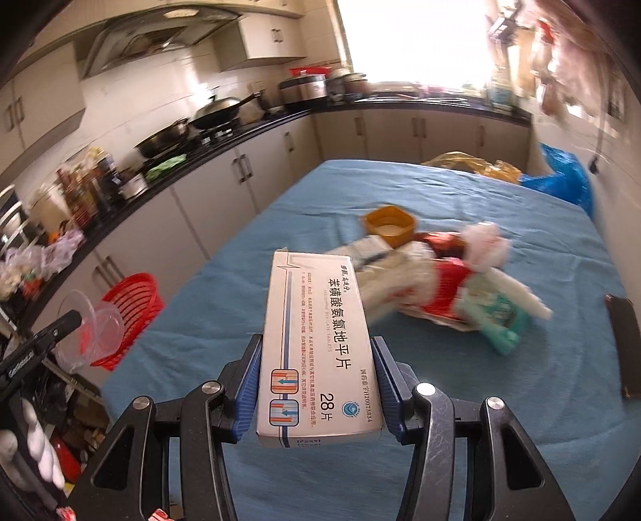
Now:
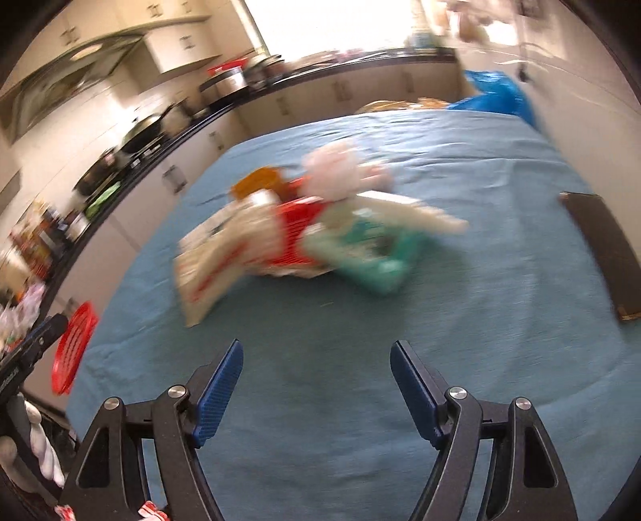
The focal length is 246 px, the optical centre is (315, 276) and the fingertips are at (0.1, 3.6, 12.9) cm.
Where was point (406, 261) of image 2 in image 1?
[518, 334]
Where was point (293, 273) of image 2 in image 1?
[448, 325]
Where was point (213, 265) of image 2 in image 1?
[376, 300]
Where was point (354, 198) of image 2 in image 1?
[490, 272]
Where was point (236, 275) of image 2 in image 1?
[386, 312]
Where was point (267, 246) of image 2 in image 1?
[426, 295]
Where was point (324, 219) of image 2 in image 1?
[468, 285]
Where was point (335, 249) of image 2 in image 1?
[480, 314]
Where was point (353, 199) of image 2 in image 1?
[489, 274]
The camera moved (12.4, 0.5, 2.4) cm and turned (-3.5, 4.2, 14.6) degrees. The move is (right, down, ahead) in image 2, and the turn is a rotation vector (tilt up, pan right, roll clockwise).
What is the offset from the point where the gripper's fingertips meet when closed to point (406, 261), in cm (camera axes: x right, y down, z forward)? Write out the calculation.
Same point in image 1: (518, 334)
Lens distortion: too large to triangulate
Depth: about 16.2 cm
Right of the camera: about 6.3 cm
Down from the camera: about -1.1 cm
From the fingertips = (right, down, depth) - fingertips = (6.3, -1.1, 16.2) - (0.1, 3.6, 12.9) = (6.2, -4.7, 3.3) cm
If I closed now, would that point be between the fingertips? no
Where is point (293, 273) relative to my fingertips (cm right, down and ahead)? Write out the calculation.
Same point in image 1: (448, 325)
Lens distortion: too large to triangulate
Depth: about 19.2 cm
Right of the camera = (x - centre x) * depth / focal length = (293 - 315) * 19.2 / 246 = -1.7 cm
Down from the camera = (y - centre y) * depth / focal length = (273 - 276) * 19.2 / 246 = -0.2 cm
From the fingertips = (right, down, depth) - fingertips = (-1.7, -0.2, 19.2) - (0.1, 3.6, 12.9) = (-1.8, -3.8, 6.3) cm
If I closed now, would that point be between the fingertips? no
